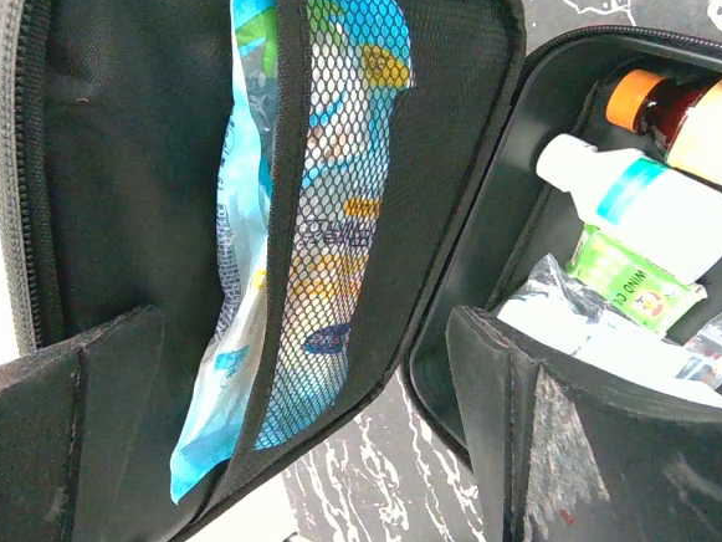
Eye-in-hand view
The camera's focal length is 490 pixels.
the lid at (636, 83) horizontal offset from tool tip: Right 6.6 inches.
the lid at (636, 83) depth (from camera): 9.7 inches.
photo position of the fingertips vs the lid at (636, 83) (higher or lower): Lower.
